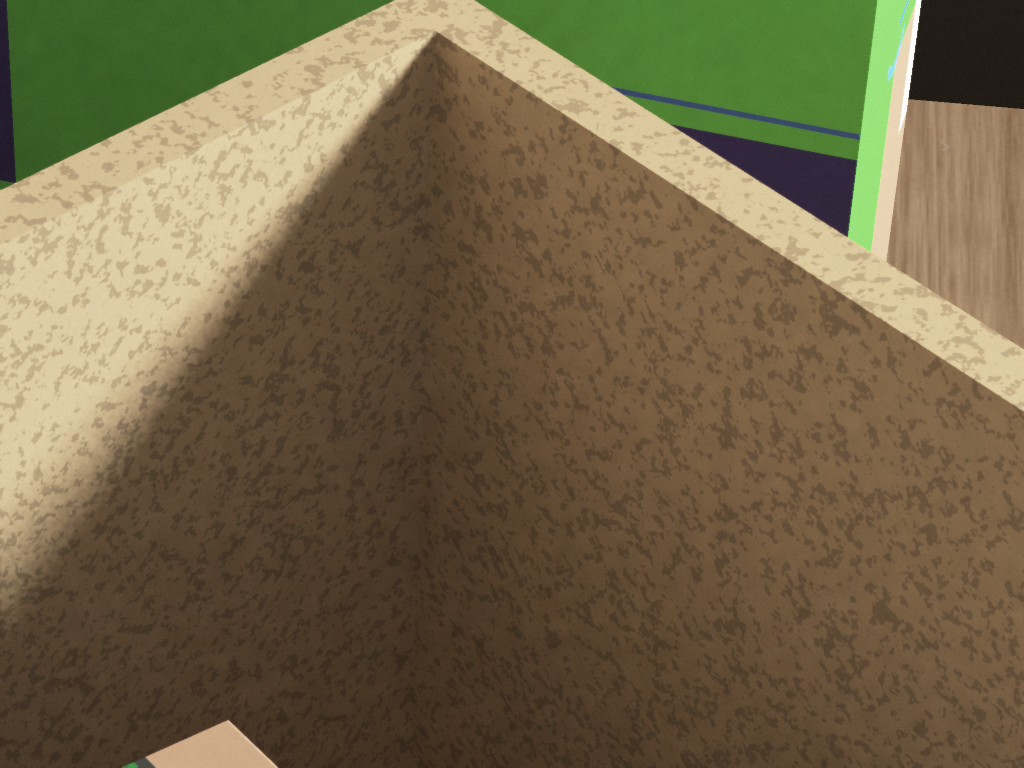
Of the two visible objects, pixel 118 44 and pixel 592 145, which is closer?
pixel 592 145

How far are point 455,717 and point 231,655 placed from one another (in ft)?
0.160

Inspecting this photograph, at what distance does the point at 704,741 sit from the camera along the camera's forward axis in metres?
0.545

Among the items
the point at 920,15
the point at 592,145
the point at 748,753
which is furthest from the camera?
the point at 920,15

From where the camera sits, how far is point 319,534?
561 millimetres

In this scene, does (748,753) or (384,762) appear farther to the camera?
(384,762)

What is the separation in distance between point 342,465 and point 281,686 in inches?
1.56

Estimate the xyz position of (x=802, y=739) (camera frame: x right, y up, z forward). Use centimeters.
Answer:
(4.1, -5.0, 52.6)

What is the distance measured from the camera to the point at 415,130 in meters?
0.528

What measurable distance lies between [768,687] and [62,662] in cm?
9.9

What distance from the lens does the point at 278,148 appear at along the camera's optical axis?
50.8cm

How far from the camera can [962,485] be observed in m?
0.477

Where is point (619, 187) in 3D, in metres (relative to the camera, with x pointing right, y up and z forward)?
(0.014, 0.026, 0.504)

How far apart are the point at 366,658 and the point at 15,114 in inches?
4.36

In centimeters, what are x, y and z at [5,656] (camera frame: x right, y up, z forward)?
(-7.0, -3.8, 52.2)

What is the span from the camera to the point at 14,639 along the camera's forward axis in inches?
20.53

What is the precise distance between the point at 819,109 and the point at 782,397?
9.3cm

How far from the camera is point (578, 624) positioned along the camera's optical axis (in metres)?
0.556

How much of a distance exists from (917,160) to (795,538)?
379mm

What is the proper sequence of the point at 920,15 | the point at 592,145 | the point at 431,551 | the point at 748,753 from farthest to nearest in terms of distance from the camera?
1. the point at 920,15
2. the point at 431,551
3. the point at 748,753
4. the point at 592,145

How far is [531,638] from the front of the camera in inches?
22.35

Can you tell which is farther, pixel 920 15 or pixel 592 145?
pixel 920 15

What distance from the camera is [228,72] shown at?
0.604m
